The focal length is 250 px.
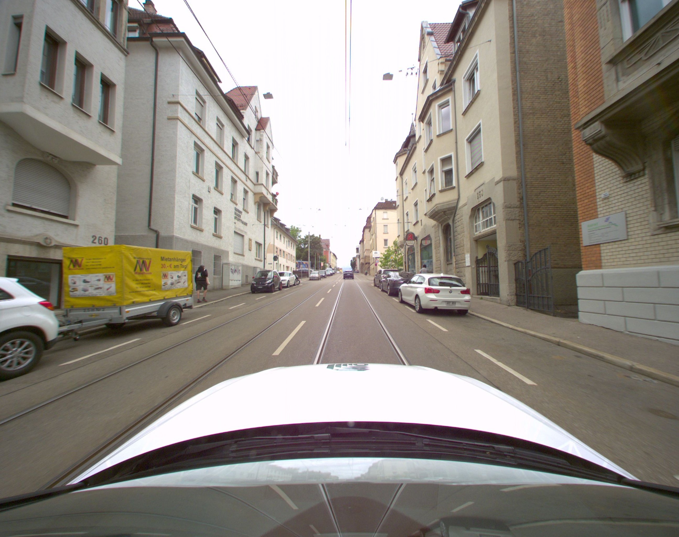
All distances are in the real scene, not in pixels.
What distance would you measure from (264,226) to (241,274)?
29.1ft

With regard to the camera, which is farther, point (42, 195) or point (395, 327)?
point (42, 195)

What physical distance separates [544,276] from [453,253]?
6092mm

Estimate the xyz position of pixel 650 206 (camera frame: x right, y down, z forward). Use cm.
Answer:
(608, -119, 504)

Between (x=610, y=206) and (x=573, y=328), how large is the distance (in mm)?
2893

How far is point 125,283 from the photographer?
590cm

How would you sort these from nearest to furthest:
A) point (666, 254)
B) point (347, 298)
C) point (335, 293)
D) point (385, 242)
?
point (666, 254)
point (347, 298)
point (335, 293)
point (385, 242)

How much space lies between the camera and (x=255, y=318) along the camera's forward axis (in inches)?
315

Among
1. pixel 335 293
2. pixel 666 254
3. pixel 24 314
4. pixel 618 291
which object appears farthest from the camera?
pixel 335 293

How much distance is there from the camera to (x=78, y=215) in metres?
8.48

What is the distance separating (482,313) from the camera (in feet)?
28.8

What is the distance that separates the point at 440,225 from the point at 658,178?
11589 mm

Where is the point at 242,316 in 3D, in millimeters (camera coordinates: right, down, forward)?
(-3304, 1599, 8257)

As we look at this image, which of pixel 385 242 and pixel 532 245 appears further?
pixel 385 242

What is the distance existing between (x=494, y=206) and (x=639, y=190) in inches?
217

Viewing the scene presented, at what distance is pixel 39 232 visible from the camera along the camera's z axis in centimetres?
739

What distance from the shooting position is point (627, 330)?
5437 mm

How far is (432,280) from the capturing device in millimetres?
9175

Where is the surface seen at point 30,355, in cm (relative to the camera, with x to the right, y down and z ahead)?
(-493, 137, 399)

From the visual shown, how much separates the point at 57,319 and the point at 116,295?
57.7 inches

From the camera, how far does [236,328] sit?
6.64 metres

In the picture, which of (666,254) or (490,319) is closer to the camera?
(666,254)

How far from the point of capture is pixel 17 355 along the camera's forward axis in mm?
3823
